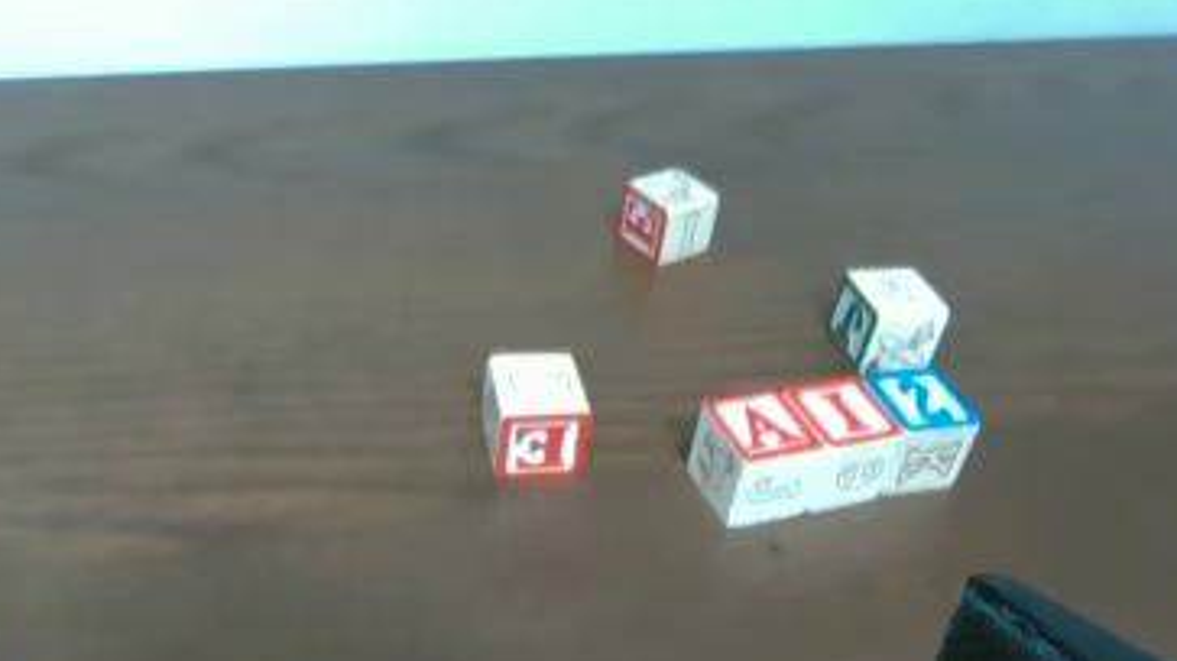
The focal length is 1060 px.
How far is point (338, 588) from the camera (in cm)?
31.2
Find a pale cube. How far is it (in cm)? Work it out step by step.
Position in the image: (669, 202)
Edges: (658, 265), (677, 169)
Apparent span = √((677 - 658)² + (265 - 169)²) = 98 px
Physical span ≈ 4.4 cm
Distance from the camera = focal length · physical span / apparent span = 1060 · 4.4 / 98 = 47.6 cm
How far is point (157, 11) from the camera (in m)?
0.616
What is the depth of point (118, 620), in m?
0.298
